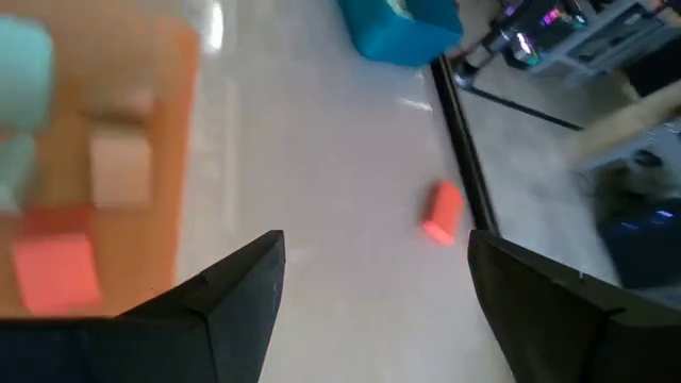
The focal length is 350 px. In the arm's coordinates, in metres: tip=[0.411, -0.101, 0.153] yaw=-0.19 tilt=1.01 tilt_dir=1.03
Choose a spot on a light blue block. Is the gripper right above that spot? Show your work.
Light blue block: at (17, 149)
Going straight down, the gripper lands at: (243, 331)
Gap right in the picture ~ -0.134 m
Gap up in the picture ~ 0.065 m
Picture right, in the arm's axes = (cos(yaw), sin(yaw)) = (cos(-0.19), sin(-0.19)) = (0.982, -0.189)
Picture up, in the arm's axes = (-sin(yaw), cos(yaw)) = (0.189, 0.982)
Move = gap right * picture right + gap up * picture up = -0.134 * (0.982, -0.189) + 0.065 * (0.189, 0.982) = (-0.119, 0.089) m
New position = tip + move = (0.411, -0.101) + (-0.119, 0.089) = (0.292, -0.012) m
Distance to move = sqrt((-0.119)**2 + 0.089**2) = 0.149 m
Lined up (within 0.02 m)? 0.149 >= 0.02, so no
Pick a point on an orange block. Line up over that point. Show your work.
Orange block: at (441, 222)
Going straight down, the gripper lands at: (243, 331)
Gap right in the picture ~ 0.170 m
Gap up in the picture ~ 0.110 m
Picture right, in the arm's axes = (cos(yaw), sin(yaw)) = (cos(-0.19), sin(-0.19)) = (0.982, -0.189)
Picture up, in the arm's axes = (-sin(yaw), cos(yaw)) = (0.189, 0.982)
Move = gap right * picture right + gap up * picture up = 0.170 * (0.982, -0.189) + 0.110 * (0.189, 0.982) = (0.188, 0.076) m
New position = tip + move = (0.411, -0.101) + (0.188, 0.076) = (0.599, -0.025) m
Distance to move = sqrt(0.188**2 + 0.076**2) = 0.203 m
Lined up already (within 0.02 m)? 0.203 >= 0.02, so no
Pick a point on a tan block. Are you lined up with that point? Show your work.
Tan block: at (119, 144)
Going straight down, the gripper lands at: (243, 331)
Gap right in the picture ~ -0.096 m
Gap up in the picture ~ 0.087 m
Picture right, in the arm's axes = (cos(yaw), sin(yaw)) = (cos(-0.19), sin(-0.19)) = (0.982, -0.189)
Picture up, in the arm's axes = (-sin(yaw), cos(yaw)) = (0.189, 0.982)
Move = gap right * picture right + gap up * picture up = -0.096 * (0.982, -0.189) + 0.087 * (0.189, 0.982) = (-0.078, 0.104) m
New position = tip + move = (0.411, -0.101) + (-0.078, 0.104) = (0.333, 0.003) m
Distance to move = sqrt((-0.078)**2 + 0.104**2) = 0.130 m
Lined up (within 0.02 m)? 0.130 >= 0.02, so no
